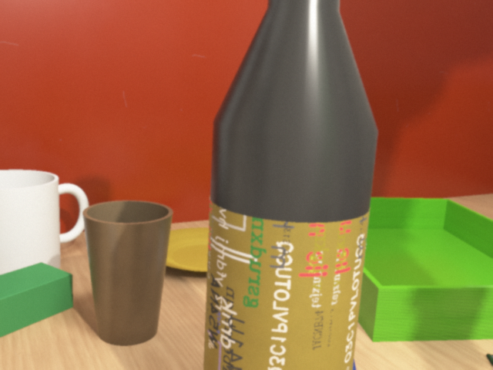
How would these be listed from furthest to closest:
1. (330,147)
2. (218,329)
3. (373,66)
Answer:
(373,66) > (218,329) > (330,147)

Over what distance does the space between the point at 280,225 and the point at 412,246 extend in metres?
0.493

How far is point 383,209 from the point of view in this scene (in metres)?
0.724

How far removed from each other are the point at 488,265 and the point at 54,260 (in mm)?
485

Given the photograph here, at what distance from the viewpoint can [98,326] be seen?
0.400m

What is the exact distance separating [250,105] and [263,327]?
3.72 inches

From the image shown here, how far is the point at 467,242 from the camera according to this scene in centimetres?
68.1

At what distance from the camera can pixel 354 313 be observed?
0.238m

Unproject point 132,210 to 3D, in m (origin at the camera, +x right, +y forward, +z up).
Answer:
(-0.094, 0.426, -0.021)

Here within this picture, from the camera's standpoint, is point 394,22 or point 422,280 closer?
point 422,280

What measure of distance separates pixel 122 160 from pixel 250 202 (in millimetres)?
474

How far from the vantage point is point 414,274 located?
562 mm

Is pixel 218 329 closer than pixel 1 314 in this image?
Yes

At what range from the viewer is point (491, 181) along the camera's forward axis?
1.009 meters

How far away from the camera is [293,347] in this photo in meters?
0.223

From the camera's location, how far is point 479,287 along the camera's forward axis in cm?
42.2

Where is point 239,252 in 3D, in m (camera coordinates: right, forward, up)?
(-0.003, 0.221, -0.029)
